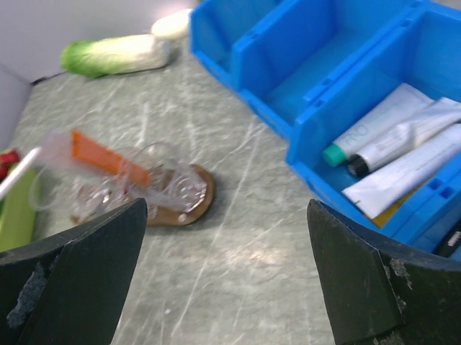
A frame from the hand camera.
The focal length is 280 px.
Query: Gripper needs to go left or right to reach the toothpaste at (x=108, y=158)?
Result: left
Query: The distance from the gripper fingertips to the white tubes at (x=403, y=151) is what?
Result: 30.1 cm
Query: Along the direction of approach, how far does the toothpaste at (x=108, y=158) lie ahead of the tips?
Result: 18.3 cm
